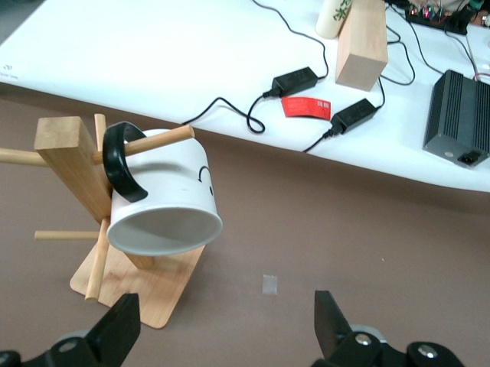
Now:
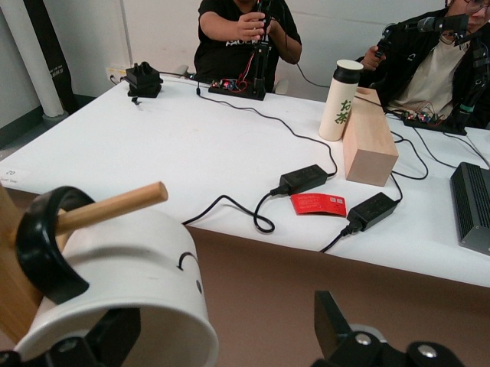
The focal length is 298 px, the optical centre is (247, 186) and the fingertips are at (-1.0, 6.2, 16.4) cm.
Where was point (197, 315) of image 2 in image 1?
[212, 212]
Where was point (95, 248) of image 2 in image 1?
[144, 163]
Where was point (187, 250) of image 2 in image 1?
[203, 164]
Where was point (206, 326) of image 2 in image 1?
[216, 218]
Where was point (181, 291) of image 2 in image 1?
[202, 198]
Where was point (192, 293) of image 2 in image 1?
[208, 198]
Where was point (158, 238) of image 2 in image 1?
[184, 156]
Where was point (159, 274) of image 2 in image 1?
[188, 186]
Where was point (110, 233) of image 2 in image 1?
[152, 153]
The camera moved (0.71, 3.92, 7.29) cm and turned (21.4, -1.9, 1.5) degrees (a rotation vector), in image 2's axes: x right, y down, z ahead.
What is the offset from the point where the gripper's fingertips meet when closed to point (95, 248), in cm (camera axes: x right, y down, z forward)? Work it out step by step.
Match in image 1: (144, 163)
Lens distortion: small
Corrected for the turn = (144, 163) rotated by (-21.4, 1.9, -1.5) degrees = (152, 279)
Shift in x = 152 − 95 = 57 px
Pixels from centre = 152 − 247 = -95 px
Depth = (focal length × move right − pixels from centre × move ahead) ÷ shift = (298 × 0.71 − (-95) × 7.29) ÷ 57 = (211.58 − (-692.55)) ÷ 57 = 904.13 ÷ 57 = 15.9 cm
Right of the camera = (x − centre x) × depth ÷ focal length = (95 − 247) × 15.9 ÷ 298 = -8.1 cm
Down from the camera = (y − centre y) × depth ÷ focal length = (248 − 186) × 15.9 ÷ 298 = 3.3 cm
Offset = (right, down, depth) − fingertips = (-8.1, 3.3, 15.9) − (-1.0, 6.2, 16.4) = (-7.1, -2.9, -0.5) cm
Between the fingers? no
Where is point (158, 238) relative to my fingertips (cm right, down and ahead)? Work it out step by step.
Match in image 1: (184, 156)
Lens distortion: small
Corrected for the turn = (184, 156) rotated by (-21.4, 1.9, -1.5) degrees = (193, 271)
Shift in x = 193 − 158 = 35 px
Pixels from centre = 193 − 247 = -54 px
Depth = (focal length × move right − pixels from centre × move ahead) ÷ shift = (298 × 0.71 − (-54) × 7.29) ÷ 35 = (211.58 − (-393.66)) ÷ 35 = 605.24 ÷ 35 = 17.3 cm
Right of the camera = (x − centre x) × depth ÷ focal length = (158 − 247) × 17.3 ÷ 298 = -5.2 cm
Down from the camera = (y − centre y) × depth ÷ focal length = (238 − 186) × 17.3 ÷ 298 = 3.0 cm
Offset = (right, down, depth) − fingertips = (-5.2, 3.0, 17.3) − (-1.0, 6.2, 16.4) = (-4.2, -3.2, 0.9) cm
Between the fingers? no
